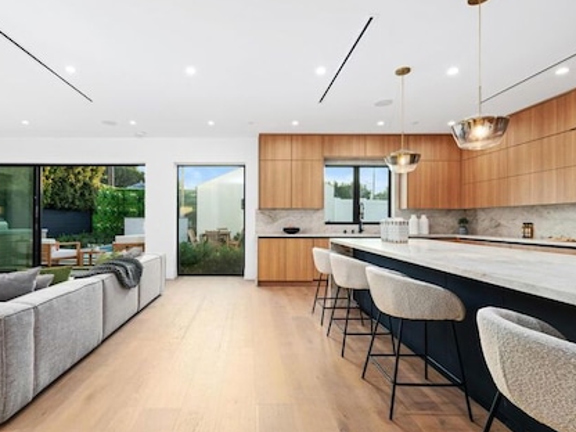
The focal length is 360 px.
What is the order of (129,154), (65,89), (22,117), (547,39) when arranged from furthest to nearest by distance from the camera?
(129,154)
(22,117)
(65,89)
(547,39)

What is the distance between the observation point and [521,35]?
3238 millimetres

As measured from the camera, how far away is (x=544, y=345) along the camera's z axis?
0.94 meters

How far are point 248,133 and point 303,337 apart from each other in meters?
4.16

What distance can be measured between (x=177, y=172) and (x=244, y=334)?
4.32m

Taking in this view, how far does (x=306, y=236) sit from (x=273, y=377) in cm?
392

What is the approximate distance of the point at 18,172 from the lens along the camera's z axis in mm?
6521

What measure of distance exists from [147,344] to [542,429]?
2.68 m

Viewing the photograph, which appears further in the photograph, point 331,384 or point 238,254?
point 238,254

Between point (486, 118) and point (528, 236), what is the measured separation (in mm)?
3749

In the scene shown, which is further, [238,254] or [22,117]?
[238,254]

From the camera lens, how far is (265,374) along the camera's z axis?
2.53 meters

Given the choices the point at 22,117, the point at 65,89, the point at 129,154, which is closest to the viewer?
the point at 65,89

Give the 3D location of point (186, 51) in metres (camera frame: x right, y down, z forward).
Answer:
(-0.97, -1.53, 3.25)

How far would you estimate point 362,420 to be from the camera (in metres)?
2.03

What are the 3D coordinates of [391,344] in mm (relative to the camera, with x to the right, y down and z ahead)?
(875, 1120, 3269)

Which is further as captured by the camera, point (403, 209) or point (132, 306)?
point (403, 209)

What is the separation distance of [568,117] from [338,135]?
3.14m

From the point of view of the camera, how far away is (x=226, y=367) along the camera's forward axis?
8.56ft

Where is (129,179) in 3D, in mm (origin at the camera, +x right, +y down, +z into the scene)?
(-3429, -788, 7336)

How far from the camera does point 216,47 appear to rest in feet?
10.5

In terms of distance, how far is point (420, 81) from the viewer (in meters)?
4.24

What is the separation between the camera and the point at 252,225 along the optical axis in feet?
22.3
